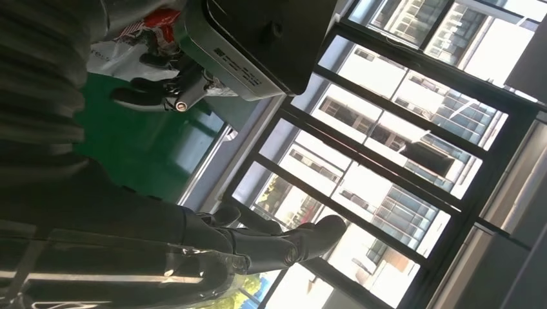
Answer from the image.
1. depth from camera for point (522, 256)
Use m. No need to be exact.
1.3
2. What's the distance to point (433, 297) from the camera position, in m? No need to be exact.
1.5
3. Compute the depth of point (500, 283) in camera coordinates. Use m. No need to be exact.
1.4
